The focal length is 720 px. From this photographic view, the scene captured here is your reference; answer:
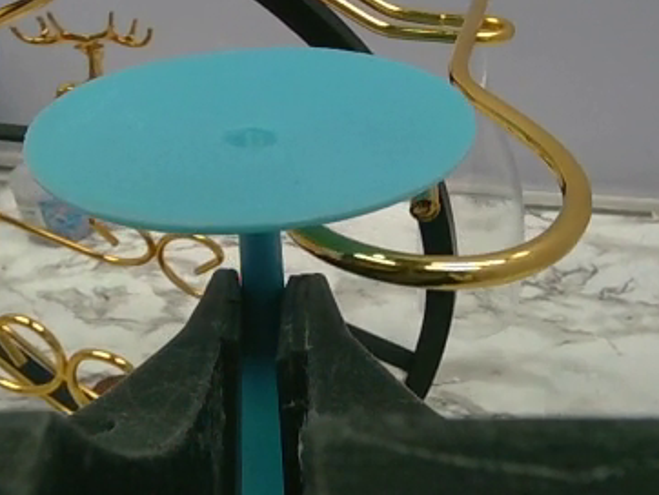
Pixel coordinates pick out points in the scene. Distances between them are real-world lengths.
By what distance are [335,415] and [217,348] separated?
30 mm

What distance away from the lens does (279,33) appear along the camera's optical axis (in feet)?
1.928

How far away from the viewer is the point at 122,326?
19.08 inches

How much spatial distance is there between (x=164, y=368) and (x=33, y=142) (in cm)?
4.7

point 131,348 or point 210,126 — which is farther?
point 131,348

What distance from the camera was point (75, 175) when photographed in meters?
0.107

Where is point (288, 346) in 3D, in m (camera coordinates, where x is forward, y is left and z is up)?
(0.102, 0.006, -0.014)

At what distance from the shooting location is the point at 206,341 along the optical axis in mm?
104

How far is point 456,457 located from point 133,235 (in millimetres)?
566

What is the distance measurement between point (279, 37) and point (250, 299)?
497 millimetres

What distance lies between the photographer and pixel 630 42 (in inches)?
21.06

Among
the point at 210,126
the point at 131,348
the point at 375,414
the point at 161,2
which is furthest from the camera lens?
the point at 161,2

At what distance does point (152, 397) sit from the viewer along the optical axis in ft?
0.277

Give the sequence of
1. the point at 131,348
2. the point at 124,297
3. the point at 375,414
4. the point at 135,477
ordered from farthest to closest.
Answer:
the point at 124,297 → the point at 131,348 → the point at 375,414 → the point at 135,477

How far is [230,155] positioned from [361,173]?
0.022m

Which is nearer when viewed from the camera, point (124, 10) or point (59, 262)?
point (59, 262)

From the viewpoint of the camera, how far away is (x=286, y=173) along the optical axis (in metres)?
0.109

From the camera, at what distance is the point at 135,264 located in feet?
1.715

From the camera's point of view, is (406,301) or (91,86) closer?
(91,86)

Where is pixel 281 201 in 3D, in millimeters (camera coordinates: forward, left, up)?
(102, 7, 7)

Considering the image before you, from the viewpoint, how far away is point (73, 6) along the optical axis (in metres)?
0.611

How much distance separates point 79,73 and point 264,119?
586mm

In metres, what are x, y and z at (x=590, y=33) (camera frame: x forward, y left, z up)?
(0.536, -0.197, 0.161)
